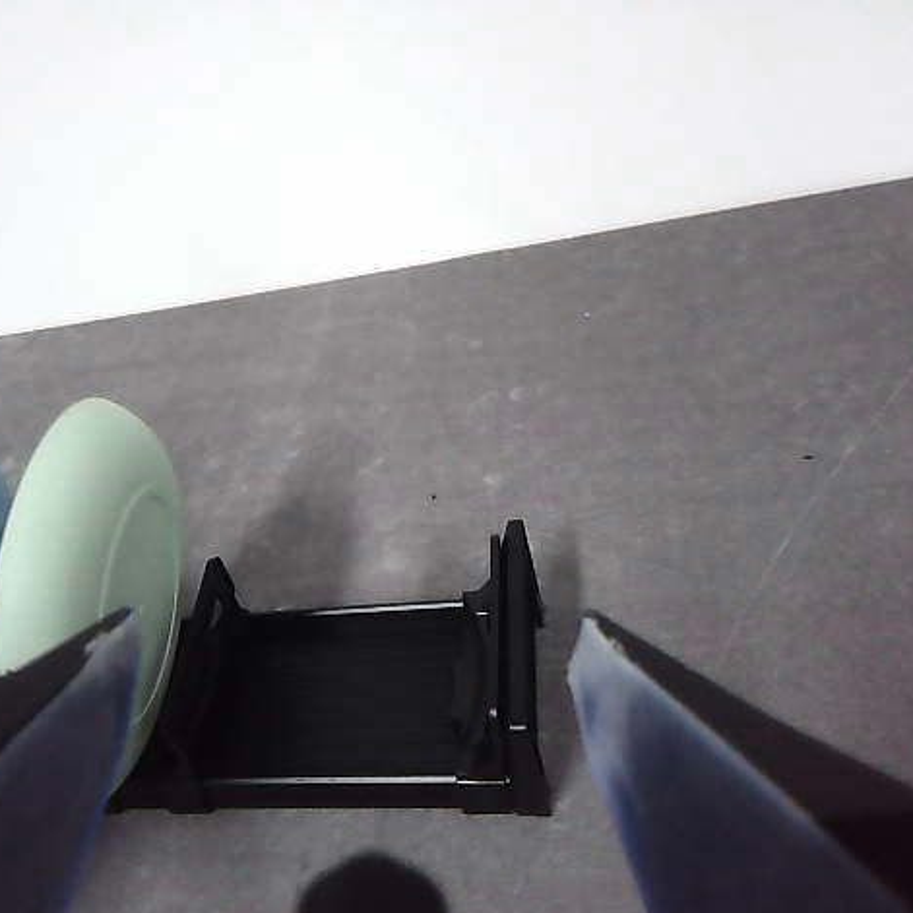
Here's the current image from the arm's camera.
Which image direction, right or left, takes a centred tool toward the green plate @ 92,537?
left
Suppose the arm on whichever side of the frame is closer handles the green plate @ 92,537. Is that the right-side arm?
no
